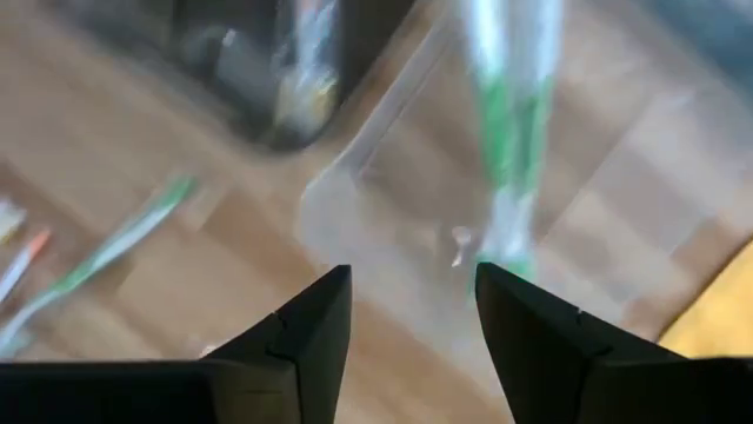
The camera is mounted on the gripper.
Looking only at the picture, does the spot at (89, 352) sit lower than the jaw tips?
yes
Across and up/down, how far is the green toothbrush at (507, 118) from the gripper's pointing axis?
right by 6.5 cm and up by 2.9 cm
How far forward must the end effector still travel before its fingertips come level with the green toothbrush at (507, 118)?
around 13.5 cm
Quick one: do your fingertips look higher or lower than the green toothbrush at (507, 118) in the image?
lower
